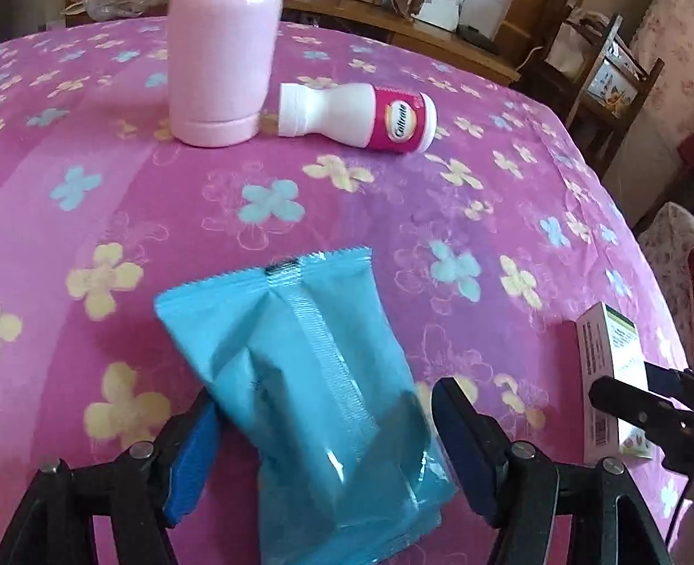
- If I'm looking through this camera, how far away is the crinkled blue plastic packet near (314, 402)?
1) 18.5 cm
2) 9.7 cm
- 2
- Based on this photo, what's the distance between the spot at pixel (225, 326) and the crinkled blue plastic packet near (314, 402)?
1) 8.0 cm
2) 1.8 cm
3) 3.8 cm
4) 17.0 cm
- 3
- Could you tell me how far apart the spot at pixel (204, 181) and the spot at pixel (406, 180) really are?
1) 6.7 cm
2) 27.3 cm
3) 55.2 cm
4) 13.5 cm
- 4
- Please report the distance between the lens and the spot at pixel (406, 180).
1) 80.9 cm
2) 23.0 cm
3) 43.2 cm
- 2
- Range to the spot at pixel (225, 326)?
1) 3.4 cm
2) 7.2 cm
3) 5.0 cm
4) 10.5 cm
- 4
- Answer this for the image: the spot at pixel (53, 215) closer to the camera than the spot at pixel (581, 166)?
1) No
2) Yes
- 2
